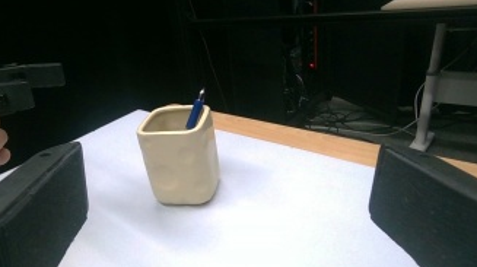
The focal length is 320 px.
1. If this photo were turned upside down, which would then appear higher in it: the cup near x=178, y=149 or the blue pen near x=197, y=105?
The cup.
2. If the picture were flipped upside down, would the cup near x=178, y=149 be below the blue pen near x=197, y=105?
No.
